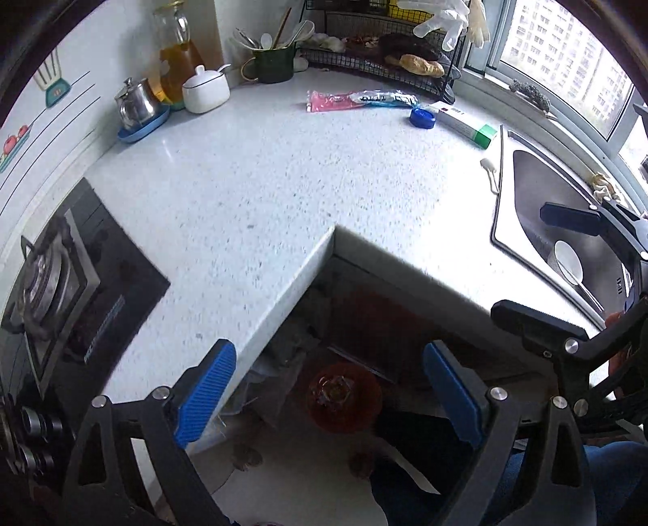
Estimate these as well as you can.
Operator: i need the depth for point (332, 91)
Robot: 405 mm
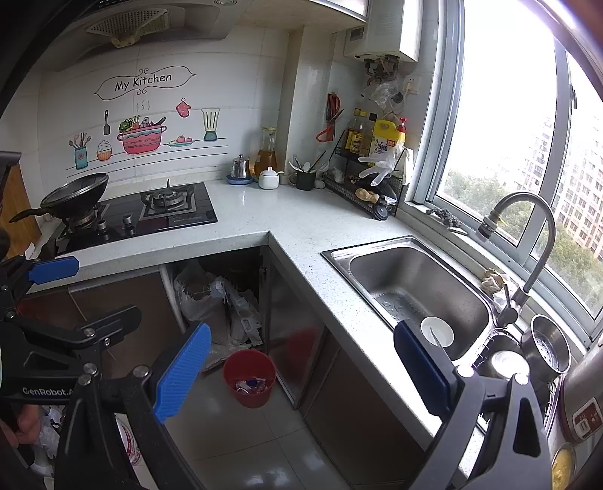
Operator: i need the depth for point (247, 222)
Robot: 624 mm
